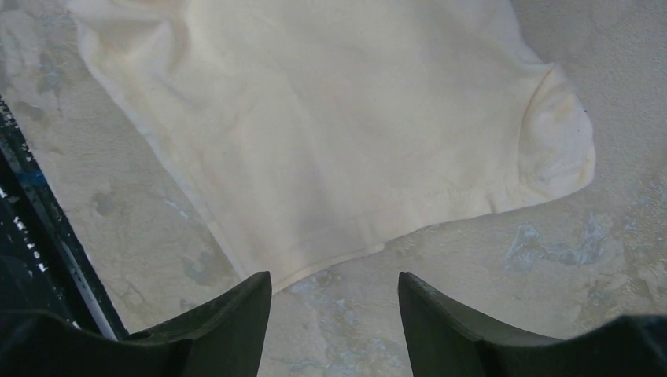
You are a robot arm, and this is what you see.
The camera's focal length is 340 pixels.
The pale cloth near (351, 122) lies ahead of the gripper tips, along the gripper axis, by 7.2 centimetres.
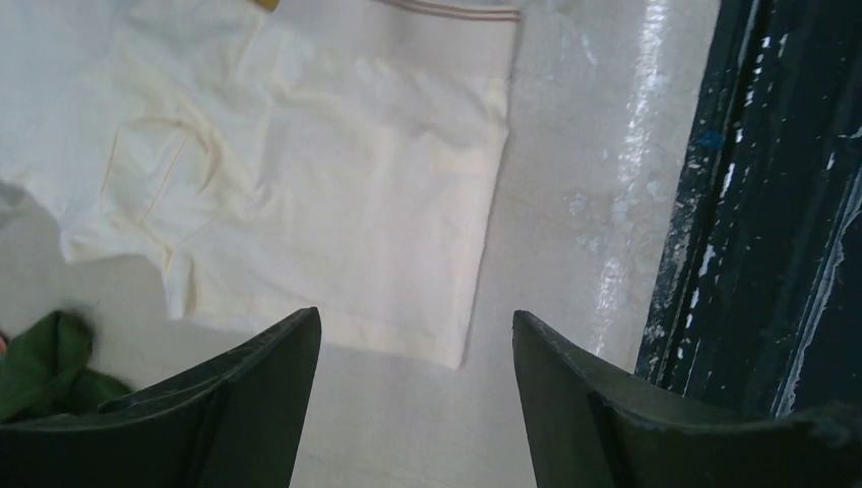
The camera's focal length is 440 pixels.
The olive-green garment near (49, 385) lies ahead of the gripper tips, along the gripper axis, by 3.6 centimetres.
